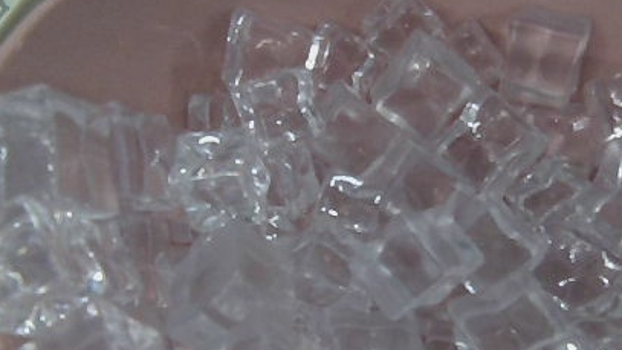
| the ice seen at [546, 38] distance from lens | 208 millimetres |
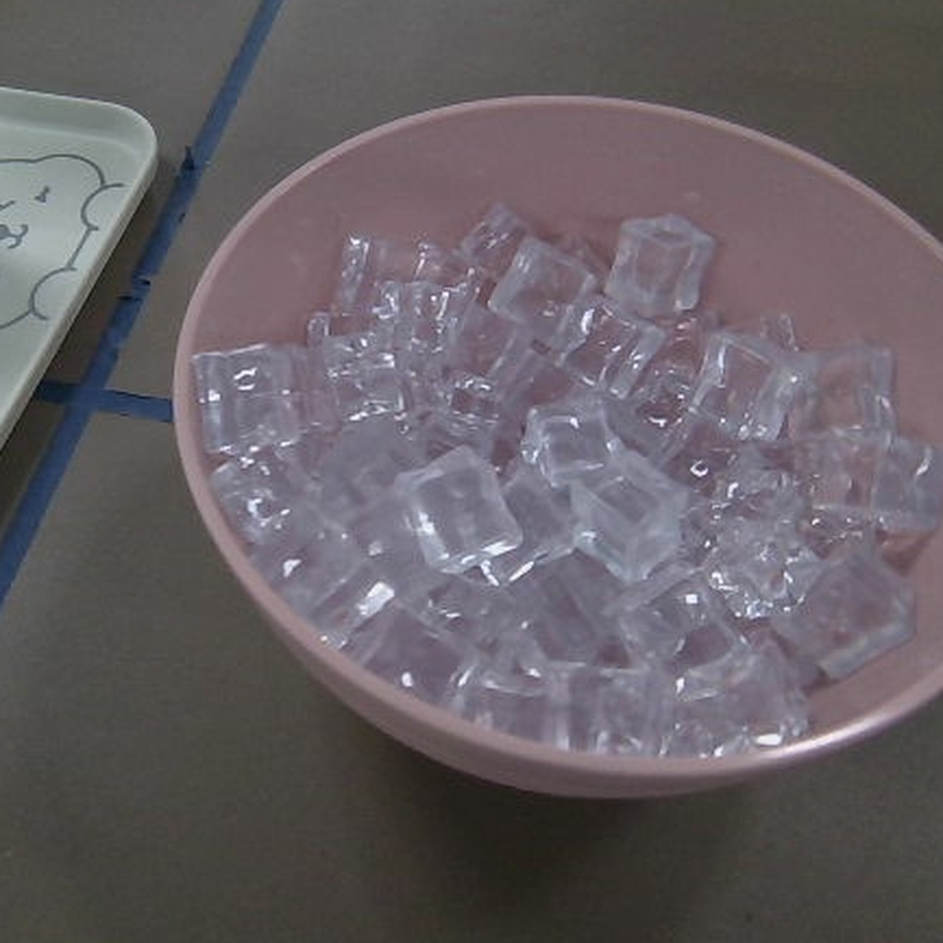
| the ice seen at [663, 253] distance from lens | 300 millimetres |
